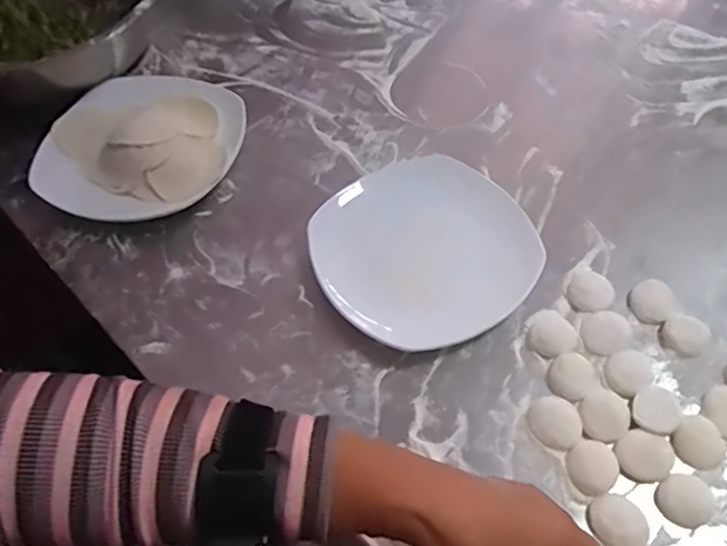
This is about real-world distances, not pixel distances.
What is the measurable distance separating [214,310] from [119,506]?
0.700 ft

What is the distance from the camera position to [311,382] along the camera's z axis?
1.483 feet

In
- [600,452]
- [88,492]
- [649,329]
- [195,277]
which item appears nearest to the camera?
[88,492]

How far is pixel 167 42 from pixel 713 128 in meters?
0.621

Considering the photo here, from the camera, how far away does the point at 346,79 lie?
637 mm

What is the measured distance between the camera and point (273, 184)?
0.562m

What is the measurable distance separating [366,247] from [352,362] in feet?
0.319

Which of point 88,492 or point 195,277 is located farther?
point 195,277

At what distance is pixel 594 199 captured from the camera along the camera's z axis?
0.528 meters

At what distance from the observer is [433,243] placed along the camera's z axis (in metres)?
0.500

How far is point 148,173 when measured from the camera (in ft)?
1.742

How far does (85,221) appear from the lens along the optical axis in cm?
54.0

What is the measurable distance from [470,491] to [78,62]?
0.521 meters

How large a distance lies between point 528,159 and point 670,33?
277mm

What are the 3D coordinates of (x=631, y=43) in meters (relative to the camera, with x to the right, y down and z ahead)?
(0.313, -0.267, 0.646)

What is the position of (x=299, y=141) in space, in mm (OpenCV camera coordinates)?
(-61, -130, 587)

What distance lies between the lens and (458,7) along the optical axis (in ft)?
2.261

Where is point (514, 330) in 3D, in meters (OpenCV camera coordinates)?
(0.121, 0.045, 0.456)

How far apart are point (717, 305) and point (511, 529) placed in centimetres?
28.6

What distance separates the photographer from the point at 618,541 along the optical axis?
36.5cm

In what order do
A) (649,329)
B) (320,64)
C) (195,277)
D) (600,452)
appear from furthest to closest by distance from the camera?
1. (320,64)
2. (195,277)
3. (649,329)
4. (600,452)

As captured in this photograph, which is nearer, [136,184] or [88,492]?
[88,492]
